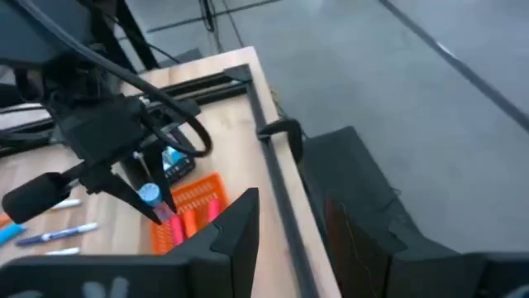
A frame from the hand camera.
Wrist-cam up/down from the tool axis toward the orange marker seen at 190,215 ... down
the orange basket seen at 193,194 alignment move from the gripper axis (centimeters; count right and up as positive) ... -12.2, -15.4
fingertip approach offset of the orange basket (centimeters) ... 26.6
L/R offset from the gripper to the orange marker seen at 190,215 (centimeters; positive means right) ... -12.7
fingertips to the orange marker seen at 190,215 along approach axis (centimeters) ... 25.4
